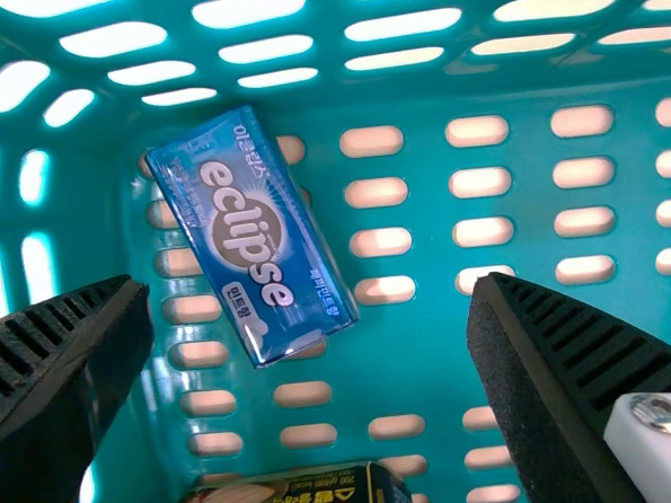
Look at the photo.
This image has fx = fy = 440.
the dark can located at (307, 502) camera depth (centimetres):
15.3
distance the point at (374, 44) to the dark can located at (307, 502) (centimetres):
14.8
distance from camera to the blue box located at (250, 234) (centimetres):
14.0
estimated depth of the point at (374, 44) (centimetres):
11.4
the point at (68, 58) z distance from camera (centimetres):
10.7
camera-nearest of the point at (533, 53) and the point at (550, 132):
point at (533, 53)
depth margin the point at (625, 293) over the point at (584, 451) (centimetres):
9.8
